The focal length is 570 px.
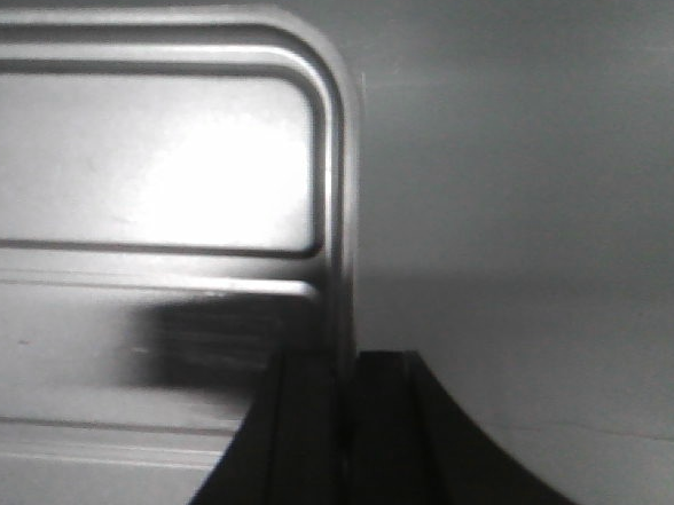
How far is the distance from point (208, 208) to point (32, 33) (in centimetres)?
4.8

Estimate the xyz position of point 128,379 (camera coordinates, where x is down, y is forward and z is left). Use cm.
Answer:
(2.9, 13.2, 4.8)

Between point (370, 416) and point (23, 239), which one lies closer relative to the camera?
point (370, 416)

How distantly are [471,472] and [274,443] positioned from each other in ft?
0.094

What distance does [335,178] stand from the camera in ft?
0.378

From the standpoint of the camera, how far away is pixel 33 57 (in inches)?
4.51

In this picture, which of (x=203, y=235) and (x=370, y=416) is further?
(x=203, y=235)

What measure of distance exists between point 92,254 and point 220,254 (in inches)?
1.14

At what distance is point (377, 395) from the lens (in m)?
0.100

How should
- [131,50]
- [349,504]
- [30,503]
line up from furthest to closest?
[30,503], [131,50], [349,504]

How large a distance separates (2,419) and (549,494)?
125mm

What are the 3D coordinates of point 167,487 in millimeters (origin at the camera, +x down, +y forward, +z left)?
(58, 143, 42)

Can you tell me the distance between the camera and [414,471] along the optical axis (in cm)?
8.2

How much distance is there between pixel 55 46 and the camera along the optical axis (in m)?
0.113

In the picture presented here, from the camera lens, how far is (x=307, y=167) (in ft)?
0.380

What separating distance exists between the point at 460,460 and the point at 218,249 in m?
0.067

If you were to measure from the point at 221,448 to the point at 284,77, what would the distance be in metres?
0.086

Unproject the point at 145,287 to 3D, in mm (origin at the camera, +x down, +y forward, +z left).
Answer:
(8, 125, 42)

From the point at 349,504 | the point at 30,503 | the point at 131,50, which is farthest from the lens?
the point at 30,503

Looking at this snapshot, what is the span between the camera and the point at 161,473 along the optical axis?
14.2 cm

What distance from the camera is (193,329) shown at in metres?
0.125

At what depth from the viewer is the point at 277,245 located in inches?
4.69

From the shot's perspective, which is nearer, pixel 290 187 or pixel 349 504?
pixel 349 504
